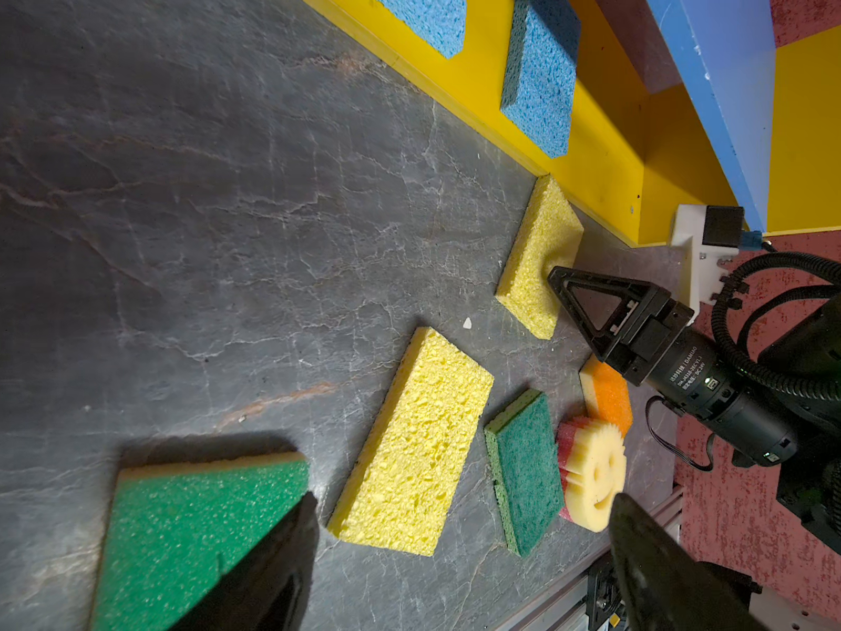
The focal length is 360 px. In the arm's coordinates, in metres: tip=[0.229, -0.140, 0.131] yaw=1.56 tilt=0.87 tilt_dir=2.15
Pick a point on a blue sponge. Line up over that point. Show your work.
Blue sponge: pixel (539, 82)
Spot straight below the gripper: (288, 415)
Gap right in the picture ≈ 0.179 m
Gap up in the picture ≈ 0.217 m
Picture right, in the arm's axes = (cos(yaw), sin(yaw)) = (cos(1.56), sin(1.56)) = (0.011, 1.000)
Picture up, in the arm's axes = (-sin(yaw), cos(yaw)) = (-1.000, 0.011)
Move = gap right · picture right + gap up · picture up = 0.179 · (0.011, 1.000) + 0.217 · (-1.000, 0.011) = (-0.215, 0.181) m
New position = tip + move = (0.229, -0.140) + (-0.215, 0.181) = (0.014, 0.041) m
Length of the move = √((-0.215)² + 0.181²) = 0.281 m
Lined up to begin with (within 0.02 m)? 0.281 ≥ 0.02, so no
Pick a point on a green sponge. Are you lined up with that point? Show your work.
Green sponge: pixel (522, 448)
Spot straight below the gripper: (288, 415)
Gap right in the picture ≈ 0.176 m
Gap up in the picture ≈ -0.058 m
Picture right, in the arm's axes = (cos(yaw), sin(yaw)) = (cos(1.56), sin(1.56)) = (0.011, 1.000)
Picture up, in the arm's axes = (-sin(yaw), cos(yaw)) = (-1.000, 0.011)
Move = gap right · picture right + gap up · picture up = 0.176 · (0.011, 1.000) + (-0.058) · (-1.000, 0.011) = (0.060, 0.175) m
New position = tip + move = (0.229, -0.140) + (0.060, 0.175) = (0.289, 0.035) m
Length of the move = √(0.060² + 0.175²) = 0.185 m
Lined up (within 0.02 m)? 0.185 ≥ 0.02, so no
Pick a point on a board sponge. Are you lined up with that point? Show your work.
Board sponge: pixel (396, 498)
Spot straight below the gripper: (288, 415)
Gap right in the picture ≈ 0.055 m
Gap up in the picture ≈ -0.054 m
Picture right, in the arm's axes = (cos(yaw), sin(yaw)) = (cos(1.56), sin(1.56)) = (0.011, 1.000)
Picture up, in the arm's axes = (-sin(yaw), cos(yaw)) = (-1.000, 0.011)
Move = gap right · picture right + gap up · picture up = 0.055 · (0.011, 1.000) + (-0.054) · (-1.000, 0.011) = (0.055, 0.054) m
New position = tip + move = (0.229, -0.140) + (0.055, 0.054) = (0.284, -0.086) m
Length of the move = √(0.055² + 0.054²) = 0.077 m
Lined up (within 0.02 m)? 0.077 ≥ 0.02, so no
